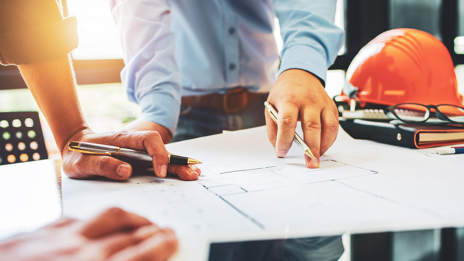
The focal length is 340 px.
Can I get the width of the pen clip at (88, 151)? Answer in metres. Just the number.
0.004
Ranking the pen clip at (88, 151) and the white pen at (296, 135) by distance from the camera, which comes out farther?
white pen
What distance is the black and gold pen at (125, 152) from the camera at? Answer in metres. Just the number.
0.353
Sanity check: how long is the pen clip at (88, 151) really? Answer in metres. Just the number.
0.045
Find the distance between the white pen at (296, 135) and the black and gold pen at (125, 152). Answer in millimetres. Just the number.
201
